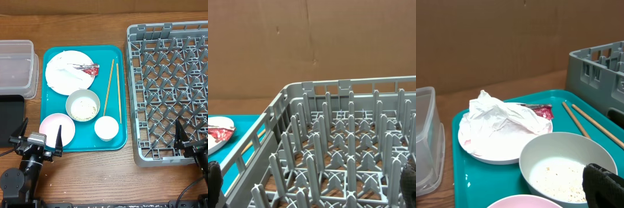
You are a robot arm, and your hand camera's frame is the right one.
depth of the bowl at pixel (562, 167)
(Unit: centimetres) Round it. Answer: The depth is 29 centimetres.
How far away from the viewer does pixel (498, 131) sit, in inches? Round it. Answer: 14 inches, roughly.
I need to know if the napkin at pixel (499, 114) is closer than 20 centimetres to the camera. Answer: no
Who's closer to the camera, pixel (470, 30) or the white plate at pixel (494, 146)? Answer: The white plate at pixel (494, 146), I think.
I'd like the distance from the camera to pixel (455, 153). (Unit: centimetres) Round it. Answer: Its depth is about 32 centimetres.
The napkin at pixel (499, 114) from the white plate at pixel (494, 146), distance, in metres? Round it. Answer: About 0.06 metres.
